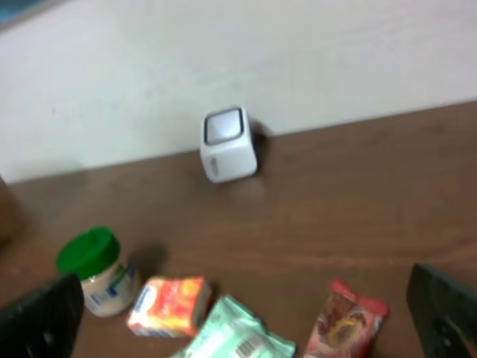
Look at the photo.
For the packet at (353, 314) to have a smaller x coordinate than the snack wrapper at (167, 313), which way must the x-axis increase across the image: right or left?
Answer: Left.
In a pixel editor, which arrow, right or left, would you hold to drag a marker placed on the packet at (353, 314) over to the snack wrapper?
Answer: Left.
